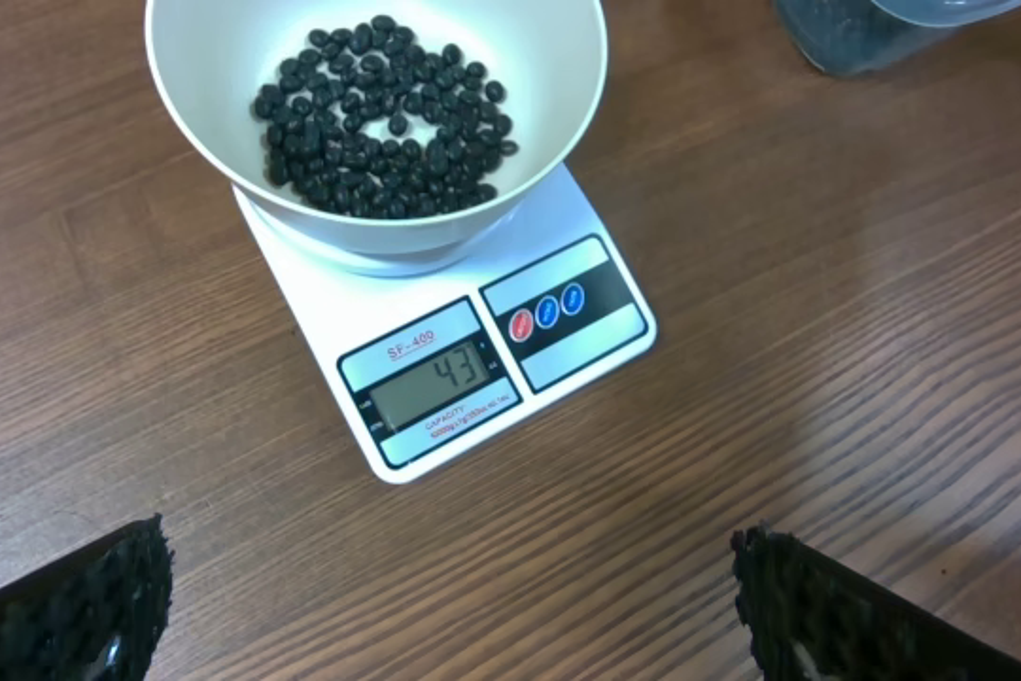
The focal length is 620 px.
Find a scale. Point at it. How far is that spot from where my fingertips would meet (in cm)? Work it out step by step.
Where the fingertips would meet: pixel (463, 559), depth ~ 9.5 cm
Scale: pixel (464, 331), depth ~ 27.9 cm
Forward = object depth - fingertip depth = 27.9 - 9.5 = 18.4 cm
Right of the fingertips ~ -0.1 cm
Down from the fingertips ~ -3.8 cm
Total distance = sqrt(forward**2 + right**2 + down**2) = sqrt(18.4**2 + (-0.1)**2 + (-3.8)**2) = 18.8 cm
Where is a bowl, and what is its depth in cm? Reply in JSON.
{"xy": [222, 40], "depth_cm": 25.0}
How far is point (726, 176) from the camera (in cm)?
34.5
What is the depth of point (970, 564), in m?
0.30
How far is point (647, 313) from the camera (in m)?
0.30
